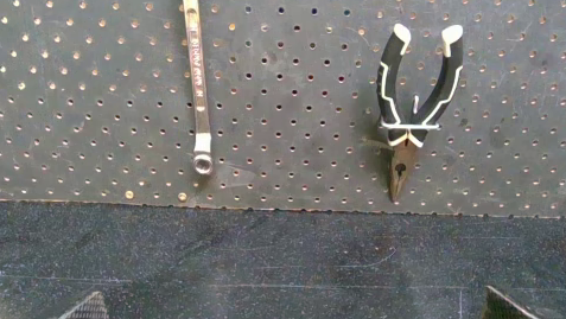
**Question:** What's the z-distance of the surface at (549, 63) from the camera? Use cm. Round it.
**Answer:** Looks like 32 centimetres.

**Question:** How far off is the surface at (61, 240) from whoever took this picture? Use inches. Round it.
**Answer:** Looks like 13 inches.

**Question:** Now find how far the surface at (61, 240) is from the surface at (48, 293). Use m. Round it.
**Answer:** ~0.06 metres

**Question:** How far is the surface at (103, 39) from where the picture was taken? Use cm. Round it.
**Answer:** That's 31 centimetres.

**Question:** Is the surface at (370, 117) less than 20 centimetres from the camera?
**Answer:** nope

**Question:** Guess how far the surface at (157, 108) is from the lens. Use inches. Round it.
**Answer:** Maybe 13 inches.

